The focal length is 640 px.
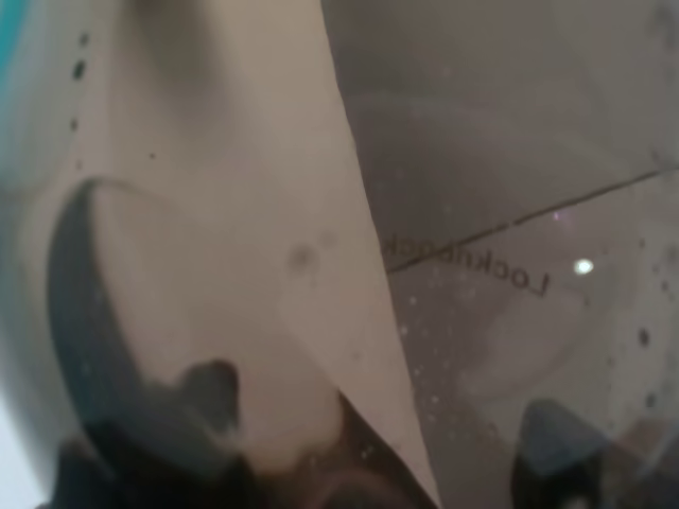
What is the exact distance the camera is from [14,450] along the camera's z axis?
171 mm

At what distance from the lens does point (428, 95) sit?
10.95 inches
